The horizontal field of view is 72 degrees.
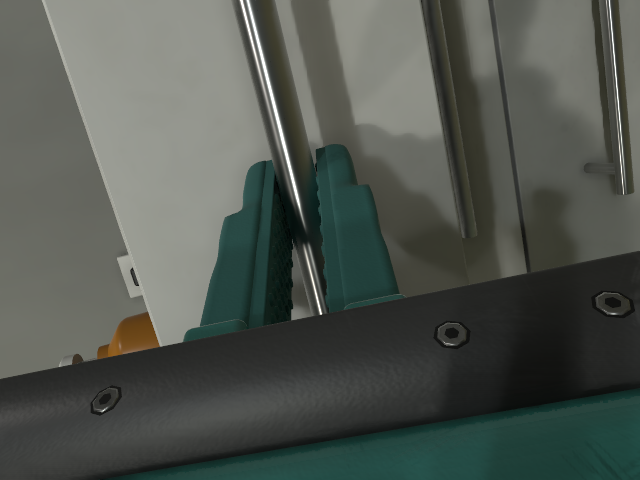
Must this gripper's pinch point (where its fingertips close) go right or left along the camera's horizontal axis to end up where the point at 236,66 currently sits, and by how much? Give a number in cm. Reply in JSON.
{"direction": "left", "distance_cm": 2.5}

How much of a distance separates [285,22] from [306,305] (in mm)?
109

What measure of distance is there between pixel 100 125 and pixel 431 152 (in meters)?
0.13

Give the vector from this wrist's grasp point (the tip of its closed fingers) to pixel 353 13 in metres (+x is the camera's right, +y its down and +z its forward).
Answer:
(0.018, -0.063, 0.014)

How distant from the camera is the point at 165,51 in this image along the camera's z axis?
0.517ft

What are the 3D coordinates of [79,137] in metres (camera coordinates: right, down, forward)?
(-0.430, -0.183, 0.790)

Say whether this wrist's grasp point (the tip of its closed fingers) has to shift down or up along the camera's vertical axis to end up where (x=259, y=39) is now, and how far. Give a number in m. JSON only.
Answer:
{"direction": "up", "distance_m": 0.034}

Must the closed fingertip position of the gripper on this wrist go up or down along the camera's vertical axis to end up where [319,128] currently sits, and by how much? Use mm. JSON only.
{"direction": "up", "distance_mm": 22}

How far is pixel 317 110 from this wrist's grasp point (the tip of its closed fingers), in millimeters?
34

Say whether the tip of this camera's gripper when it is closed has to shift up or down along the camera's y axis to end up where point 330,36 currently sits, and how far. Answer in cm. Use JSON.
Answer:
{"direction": "up", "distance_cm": 5.5}

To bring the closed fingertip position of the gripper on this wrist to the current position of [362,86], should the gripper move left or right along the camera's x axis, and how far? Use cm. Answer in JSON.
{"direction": "right", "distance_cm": 2.2}

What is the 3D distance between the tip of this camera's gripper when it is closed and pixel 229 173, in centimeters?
3.4

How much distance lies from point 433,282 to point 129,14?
154 millimetres

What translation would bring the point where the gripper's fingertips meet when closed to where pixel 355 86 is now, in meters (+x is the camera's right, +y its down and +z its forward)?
(0.019, -0.038, 0.019)

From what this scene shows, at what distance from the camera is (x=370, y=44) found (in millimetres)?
168

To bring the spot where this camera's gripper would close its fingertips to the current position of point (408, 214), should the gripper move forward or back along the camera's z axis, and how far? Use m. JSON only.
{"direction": "forward", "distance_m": 0.031}

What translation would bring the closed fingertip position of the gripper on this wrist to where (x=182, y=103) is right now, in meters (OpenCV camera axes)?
(-0.044, -0.029, 0.010)

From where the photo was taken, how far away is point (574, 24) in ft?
1.20

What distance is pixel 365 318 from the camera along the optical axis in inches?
2.57

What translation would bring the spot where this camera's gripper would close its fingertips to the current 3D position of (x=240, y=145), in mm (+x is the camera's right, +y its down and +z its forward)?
(-24, -15, 16)
